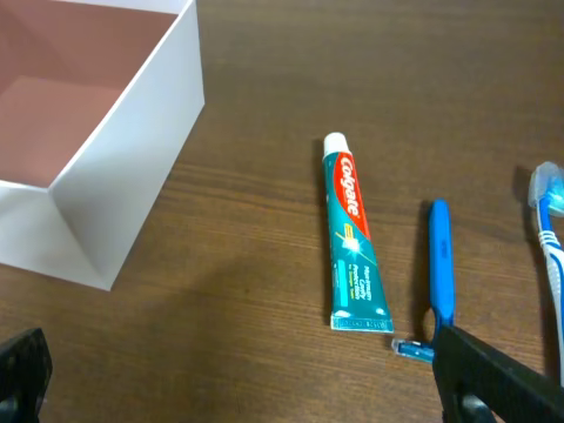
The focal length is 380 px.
Q1. The toothpaste tube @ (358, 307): left or right of the hand?
A1. right

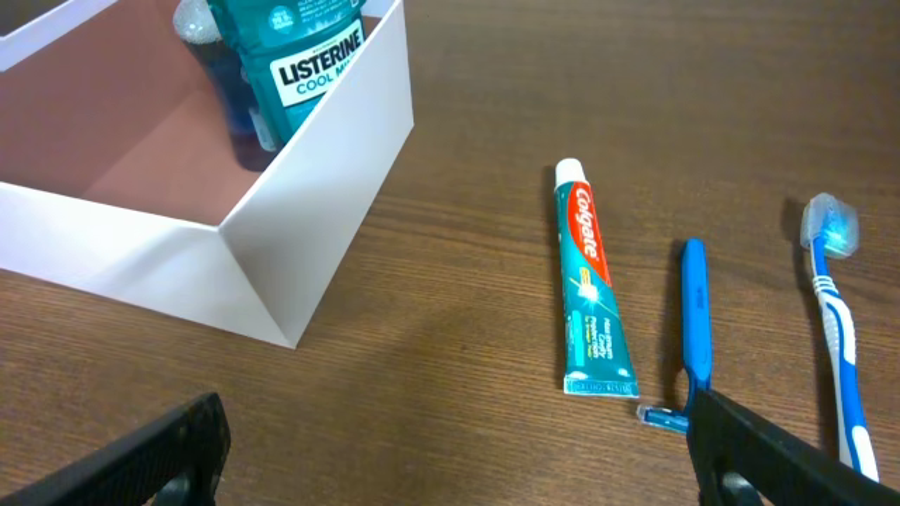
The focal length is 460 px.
Q2. The toothpaste tube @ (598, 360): left or right of the hand?
A2. right

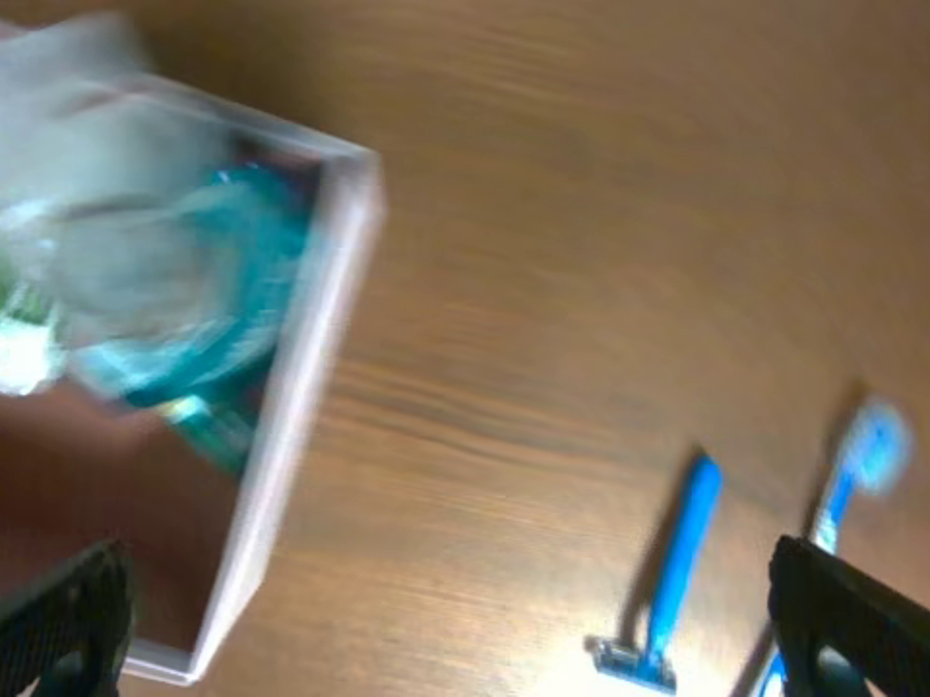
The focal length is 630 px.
Q3. The blue-and-white handle @ (704, 477): left or right of the hand?
A3. right

